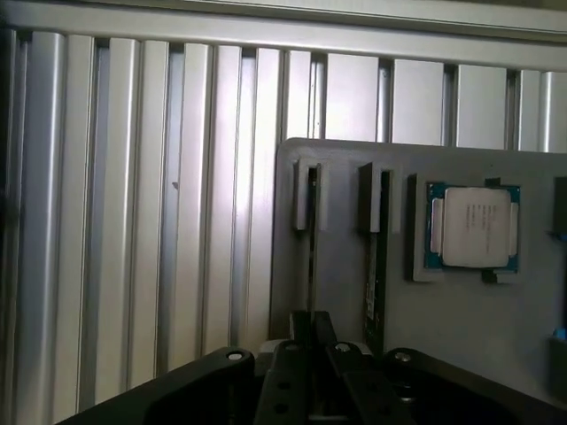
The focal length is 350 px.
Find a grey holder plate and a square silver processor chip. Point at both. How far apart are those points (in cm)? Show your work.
Grey holder plate: pixel (491, 329), depth ≈ 19.4 cm
Square silver processor chip: pixel (477, 212), depth ≈ 18.1 cm
Gap in the image plane ≈ 6.8 cm
Depth gap = 19.4 - 18.1 = 1.3 cm
Total distance = √(gap in the image plane² + depth gap²) = √(6.8² + 1.3²) = 6.9 cm
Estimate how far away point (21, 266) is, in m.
0.185
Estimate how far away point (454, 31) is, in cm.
21.1
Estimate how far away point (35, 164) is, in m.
0.187
